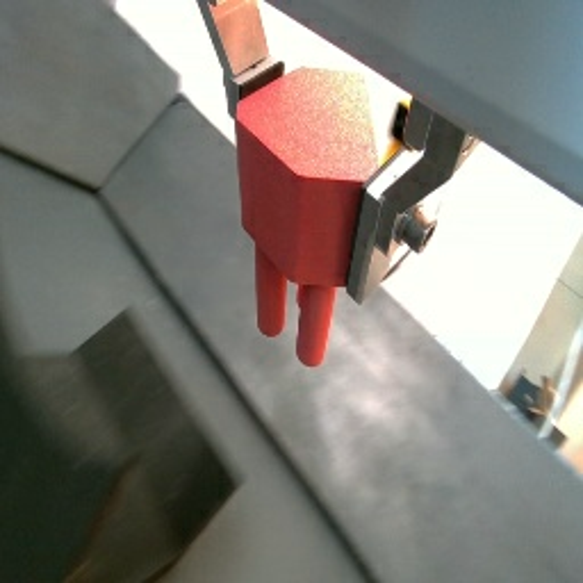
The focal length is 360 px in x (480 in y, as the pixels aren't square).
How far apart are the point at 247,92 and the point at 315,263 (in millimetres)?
57

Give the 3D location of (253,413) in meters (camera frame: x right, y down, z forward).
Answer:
(-0.029, 0.084, 0.335)

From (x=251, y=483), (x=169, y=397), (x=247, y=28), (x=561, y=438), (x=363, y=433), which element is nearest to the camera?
(x=247, y=28)

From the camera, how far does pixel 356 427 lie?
335 millimetres

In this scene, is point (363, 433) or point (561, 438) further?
point (561, 438)

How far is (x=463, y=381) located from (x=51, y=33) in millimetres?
550

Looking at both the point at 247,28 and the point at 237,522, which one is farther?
the point at 237,522

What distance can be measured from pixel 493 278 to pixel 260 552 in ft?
1.295

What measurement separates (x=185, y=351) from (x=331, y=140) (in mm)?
250

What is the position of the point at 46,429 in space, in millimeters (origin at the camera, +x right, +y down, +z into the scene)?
(-75, 32, 111)

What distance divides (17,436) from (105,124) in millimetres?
438

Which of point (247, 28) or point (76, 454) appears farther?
point (247, 28)

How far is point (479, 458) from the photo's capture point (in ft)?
1.089

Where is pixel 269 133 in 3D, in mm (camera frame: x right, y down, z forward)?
(-6, -45, 132)

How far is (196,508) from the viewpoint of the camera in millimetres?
187

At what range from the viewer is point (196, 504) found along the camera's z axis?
188mm

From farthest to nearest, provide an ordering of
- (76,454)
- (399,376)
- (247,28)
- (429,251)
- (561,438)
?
(561,438) → (429,251) → (399,376) → (247,28) → (76,454)

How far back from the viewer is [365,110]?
14.4 cm

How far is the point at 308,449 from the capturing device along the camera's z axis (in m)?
0.320

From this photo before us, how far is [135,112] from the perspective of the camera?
51.9cm

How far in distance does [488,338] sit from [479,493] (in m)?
0.182

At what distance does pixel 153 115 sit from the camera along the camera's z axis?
21.72 inches

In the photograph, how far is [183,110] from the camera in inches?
22.58
